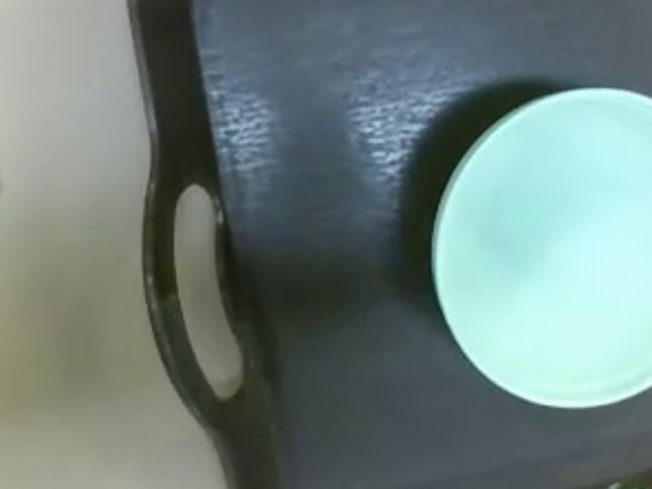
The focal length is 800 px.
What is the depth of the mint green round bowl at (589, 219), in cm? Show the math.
True size ≈ 12.5 cm
Edge pixels: (584, 91), (584, 406)
Size in the image = 406 − 91 = 315 px
Depth = focal length × true size / size in the image = 800 × 12.5 / 315 = 31.7 cm
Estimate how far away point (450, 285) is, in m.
0.296
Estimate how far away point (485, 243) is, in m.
0.304
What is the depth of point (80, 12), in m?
0.277
